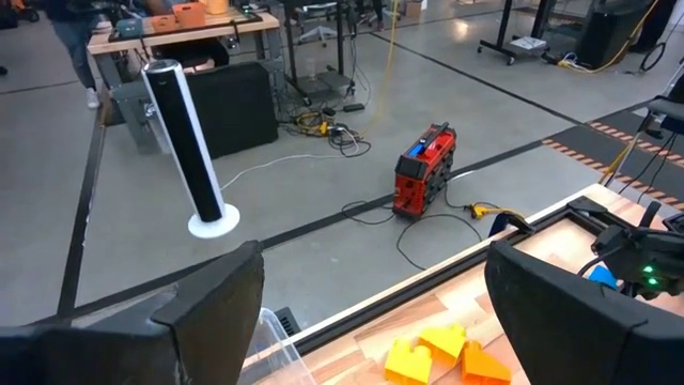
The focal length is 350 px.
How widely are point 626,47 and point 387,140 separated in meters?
3.558

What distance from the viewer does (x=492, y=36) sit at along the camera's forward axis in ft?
16.041

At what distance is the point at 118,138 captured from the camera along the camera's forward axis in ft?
9.708

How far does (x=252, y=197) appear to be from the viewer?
89.06 inches

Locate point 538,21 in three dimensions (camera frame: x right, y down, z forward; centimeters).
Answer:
(242.7, -218.8, 430.8)

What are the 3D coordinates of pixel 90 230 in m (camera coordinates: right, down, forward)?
(-1.532, 0.207, 2.060)

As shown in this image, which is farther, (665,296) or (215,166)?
(215,166)

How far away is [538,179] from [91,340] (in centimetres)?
264.1

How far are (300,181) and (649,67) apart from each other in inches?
165.52

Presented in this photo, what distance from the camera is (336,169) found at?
2.488m

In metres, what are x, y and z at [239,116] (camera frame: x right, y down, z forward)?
(-0.778, -0.591, 2.557)

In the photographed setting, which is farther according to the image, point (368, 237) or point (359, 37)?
point (359, 37)

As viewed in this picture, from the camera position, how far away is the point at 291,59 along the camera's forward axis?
3.324 m

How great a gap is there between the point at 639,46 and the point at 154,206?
5569 mm

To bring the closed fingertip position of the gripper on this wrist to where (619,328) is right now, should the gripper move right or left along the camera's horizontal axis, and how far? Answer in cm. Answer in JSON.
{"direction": "right", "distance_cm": 3.7}

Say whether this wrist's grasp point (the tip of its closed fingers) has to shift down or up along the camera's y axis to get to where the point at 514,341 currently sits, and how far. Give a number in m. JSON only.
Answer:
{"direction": "down", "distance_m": 0.019}

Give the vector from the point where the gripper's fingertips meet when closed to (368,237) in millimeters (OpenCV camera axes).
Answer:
(119, 215, 1831)

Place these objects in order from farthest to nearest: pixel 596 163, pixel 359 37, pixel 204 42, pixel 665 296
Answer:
pixel 359 37 > pixel 204 42 > pixel 596 163 > pixel 665 296

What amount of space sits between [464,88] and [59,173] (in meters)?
3.662

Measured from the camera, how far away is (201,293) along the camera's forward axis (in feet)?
0.230

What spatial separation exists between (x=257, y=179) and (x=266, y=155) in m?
0.307

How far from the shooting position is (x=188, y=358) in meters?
0.063

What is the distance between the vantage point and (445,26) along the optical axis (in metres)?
5.422

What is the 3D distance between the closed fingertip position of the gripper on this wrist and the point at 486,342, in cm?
55.1

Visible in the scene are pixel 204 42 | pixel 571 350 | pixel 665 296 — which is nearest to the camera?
pixel 571 350

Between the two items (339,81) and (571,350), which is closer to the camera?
(571,350)

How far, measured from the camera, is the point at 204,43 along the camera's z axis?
2635mm
